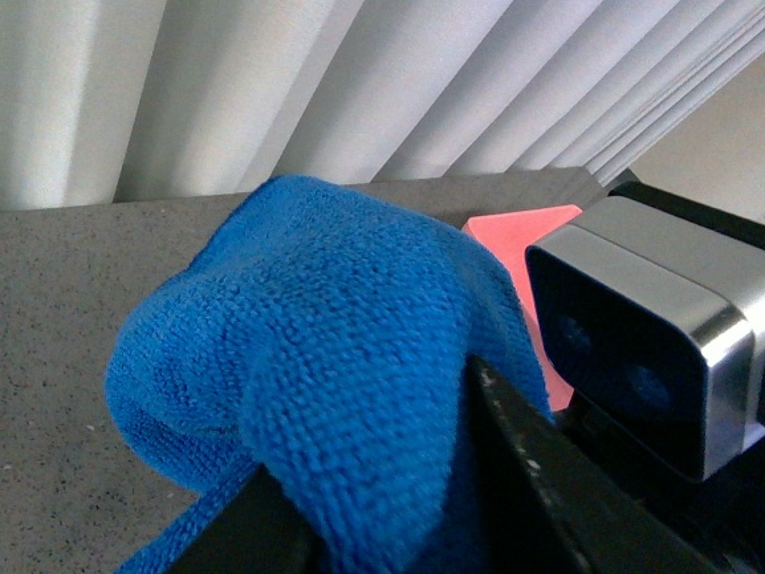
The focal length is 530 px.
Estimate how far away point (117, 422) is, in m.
0.127
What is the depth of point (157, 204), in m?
0.509
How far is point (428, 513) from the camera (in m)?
0.068
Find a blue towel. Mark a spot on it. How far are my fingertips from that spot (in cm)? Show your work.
Where the fingertips would meet: at (400, 375), depth ≈ 10.2 cm
Blue towel: at (309, 342), depth ≈ 7.5 cm
Forward = object depth − fingertip depth = 7.5 − 10.2 = -2.7 cm
Right of the fingertips ≈ -1.5 cm
Down from the fingertips ≈ -1.0 cm
Total distance = √(forward² + right² + down²) = √((-2.7)² + (-1.5)² + (-1.0)²) = 3.2 cm
